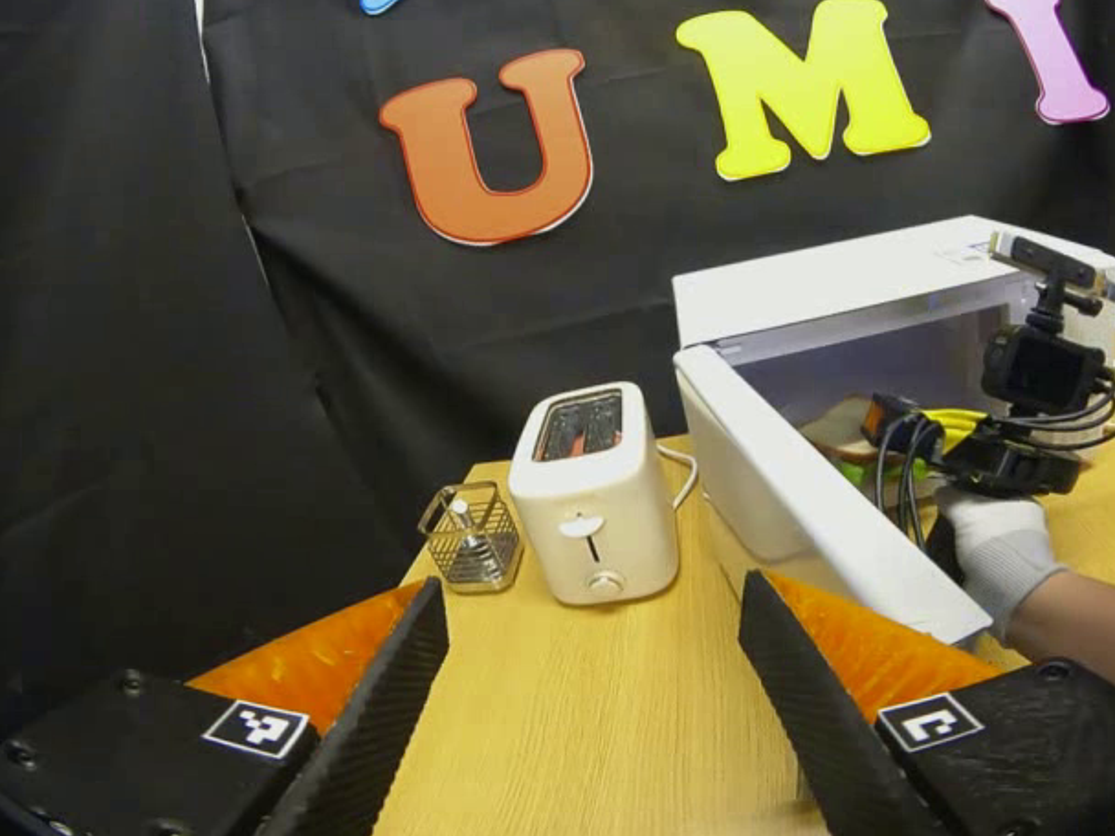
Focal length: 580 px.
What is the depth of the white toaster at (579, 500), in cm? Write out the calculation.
Physical size ≈ 12.1 cm
Endpoints: (520, 515), (663, 480)
Size in the image = √((663 - 520)² + (515 - 480)²) = 147 px
Distance = focal length × physical size / size in the image = 580 × 12.1 / 147 = 47.7 cm
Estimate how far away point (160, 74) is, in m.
0.60
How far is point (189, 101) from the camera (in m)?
0.65
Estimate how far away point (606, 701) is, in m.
0.37
